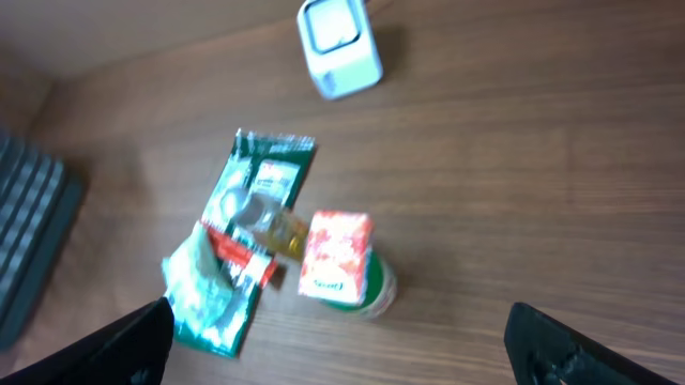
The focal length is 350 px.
<question>Is the gripper lined up with the orange Kleenex tissue pack @ (x=338, y=241) to within 4.6 cm? (yes/no)</question>
<answer>No.</answer>
<question>how much further forward from fingertips to the orange Kleenex tissue pack @ (x=338, y=241)
Round it.</question>
<answer>18 cm.</answer>
